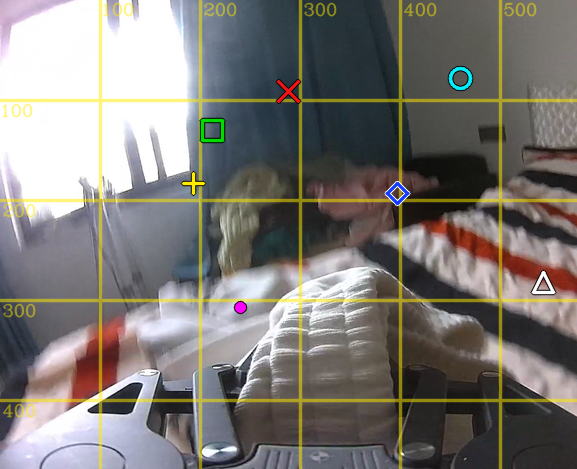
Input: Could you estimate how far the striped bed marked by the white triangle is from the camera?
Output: ~1.6 feet.
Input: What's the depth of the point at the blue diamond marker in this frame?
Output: ~4.7 feet.
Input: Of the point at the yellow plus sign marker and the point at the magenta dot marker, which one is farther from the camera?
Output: The point at the yellow plus sign marker.
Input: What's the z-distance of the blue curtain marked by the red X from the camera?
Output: ~5.8 feet.
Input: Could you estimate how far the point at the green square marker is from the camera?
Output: ~5.3 feet.
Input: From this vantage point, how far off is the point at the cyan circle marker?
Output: ~5.3 feet.
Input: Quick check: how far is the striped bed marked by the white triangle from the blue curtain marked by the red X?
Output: ~5.3 feet.
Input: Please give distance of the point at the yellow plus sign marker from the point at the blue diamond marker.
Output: ~3.1 feet.
